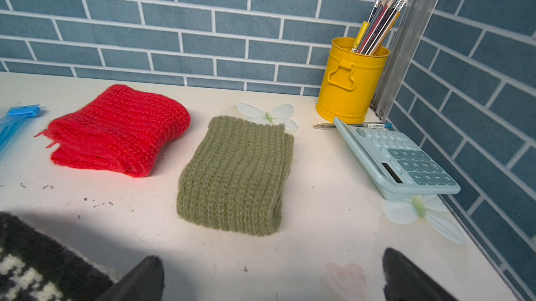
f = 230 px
How far is the pale-blue calculator from the end of the gripper fingers?
A. 3 in
B. 6 in
C. 10 in
C
What's the forward offset of the yellow pencil cup from the fingertips along the tool axis?
A. 5 in
B. 12 in
C. 3 in
D. 25 in
B
Aligning with the yellow pencil cup. Lateral correction? Vertical correction?
A. right 5 in, up 0 in
B. left 5 in, up 0 in
A
